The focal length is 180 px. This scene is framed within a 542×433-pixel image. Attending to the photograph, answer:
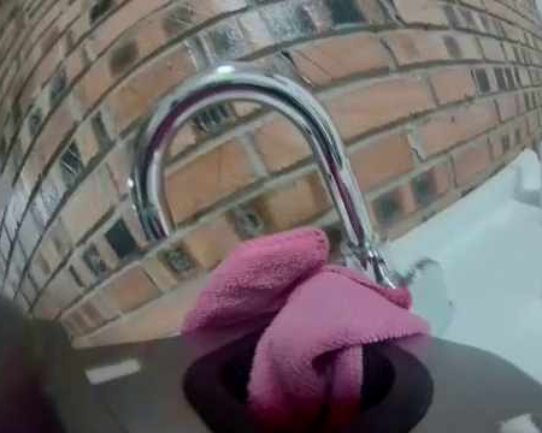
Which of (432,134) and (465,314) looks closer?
(465,314)

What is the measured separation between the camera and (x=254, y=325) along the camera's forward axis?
8.3 centimetres

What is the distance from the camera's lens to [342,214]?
5.07 inches

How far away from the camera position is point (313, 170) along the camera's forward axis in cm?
18.5

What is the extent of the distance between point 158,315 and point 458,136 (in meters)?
0.51

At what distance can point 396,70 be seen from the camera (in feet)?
0.49

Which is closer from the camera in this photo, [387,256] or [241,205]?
[387,256]

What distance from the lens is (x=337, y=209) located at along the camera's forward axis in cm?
13.0

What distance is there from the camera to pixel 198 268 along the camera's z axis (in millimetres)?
216

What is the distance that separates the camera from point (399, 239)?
7.99 inches

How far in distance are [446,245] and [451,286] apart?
59 mm

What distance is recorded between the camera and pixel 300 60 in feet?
0.51

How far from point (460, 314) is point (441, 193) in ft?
0.55

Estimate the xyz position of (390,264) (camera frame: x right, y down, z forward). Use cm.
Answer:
(9.9, 4.0, 12.8)

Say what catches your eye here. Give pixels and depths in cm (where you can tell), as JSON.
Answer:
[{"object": "faucet", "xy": [228, 81], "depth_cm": 9.0}, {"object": "cloth", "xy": [302, 327]}]

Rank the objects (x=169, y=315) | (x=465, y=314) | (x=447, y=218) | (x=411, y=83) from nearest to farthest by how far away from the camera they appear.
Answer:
(x=465, y=314), (x=411, y=83), (x=447, y=218), (x=169, y=315)

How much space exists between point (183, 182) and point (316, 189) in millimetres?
140

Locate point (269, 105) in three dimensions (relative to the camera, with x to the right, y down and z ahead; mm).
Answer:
(-3, -67, 103)
